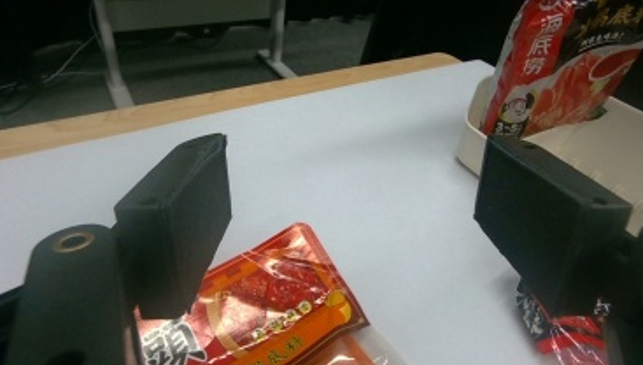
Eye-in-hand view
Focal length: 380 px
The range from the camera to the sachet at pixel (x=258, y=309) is 24.7 cm.
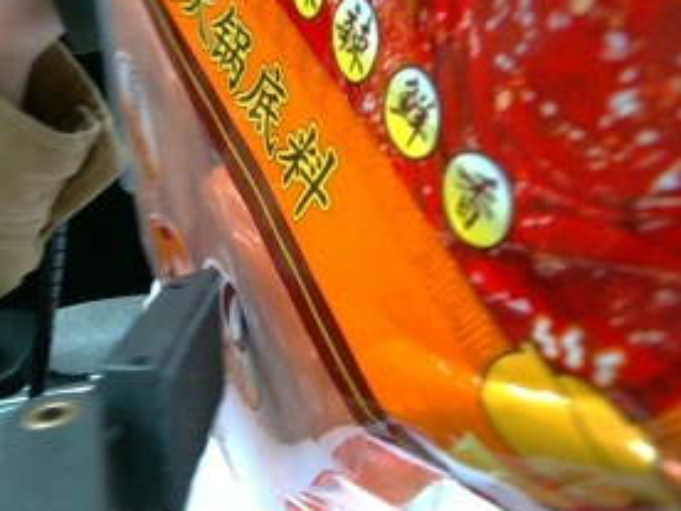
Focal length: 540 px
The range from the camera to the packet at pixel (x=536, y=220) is 5.8 cm.
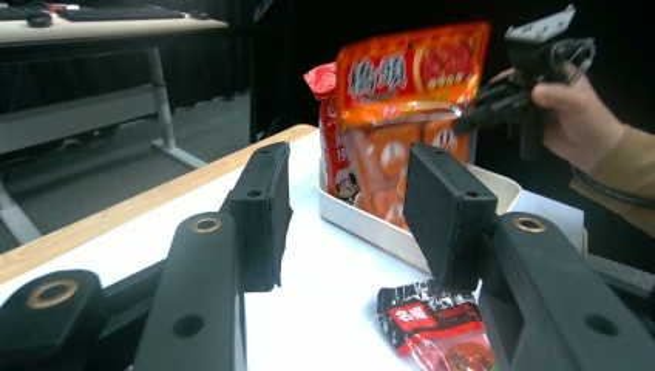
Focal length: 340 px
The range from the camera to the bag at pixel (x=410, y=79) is 36.8 cm.
